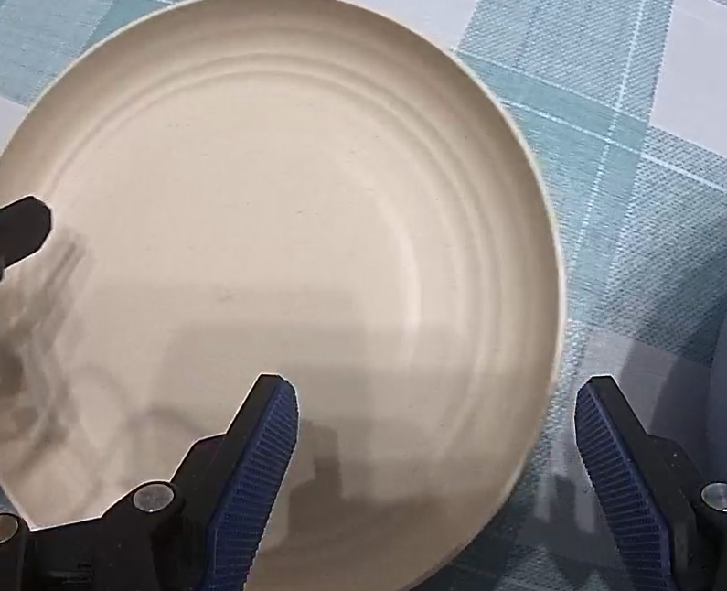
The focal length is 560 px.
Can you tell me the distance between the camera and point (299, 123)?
0.579 feet

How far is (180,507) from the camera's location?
0.250 ft

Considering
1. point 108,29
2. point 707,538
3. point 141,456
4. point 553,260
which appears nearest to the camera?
point 707,538

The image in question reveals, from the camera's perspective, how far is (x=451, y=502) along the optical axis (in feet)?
0.47

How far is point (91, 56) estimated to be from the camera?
0.553 ft

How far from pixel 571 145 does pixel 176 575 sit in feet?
0.56

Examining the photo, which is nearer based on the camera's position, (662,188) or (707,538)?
(707,538)

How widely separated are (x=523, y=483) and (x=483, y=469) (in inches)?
1.05

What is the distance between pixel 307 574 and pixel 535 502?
0.07 m

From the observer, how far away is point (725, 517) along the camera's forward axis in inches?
2.50

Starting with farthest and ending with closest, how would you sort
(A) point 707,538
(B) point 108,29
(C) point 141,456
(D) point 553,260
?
(B) point 108,29
(C) point 141,456
(D) point 553,260
(A) point 707,538

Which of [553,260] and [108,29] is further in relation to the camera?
[108,29]

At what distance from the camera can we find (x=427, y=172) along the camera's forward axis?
16.7 centimetres

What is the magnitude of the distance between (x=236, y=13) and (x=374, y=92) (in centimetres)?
5.6

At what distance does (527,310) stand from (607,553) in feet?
0.28

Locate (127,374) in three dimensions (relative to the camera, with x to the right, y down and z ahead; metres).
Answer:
(-0.078, 0.027, 0.174)

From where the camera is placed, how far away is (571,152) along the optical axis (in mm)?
175

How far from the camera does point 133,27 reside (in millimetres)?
168

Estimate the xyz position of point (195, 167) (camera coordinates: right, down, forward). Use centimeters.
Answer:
(-5.7, -4.1, 17.9)

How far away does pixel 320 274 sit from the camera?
0.565 feet

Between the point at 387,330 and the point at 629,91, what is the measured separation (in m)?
0.12

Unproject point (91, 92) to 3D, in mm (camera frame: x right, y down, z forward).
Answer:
(-99, -69, 175)
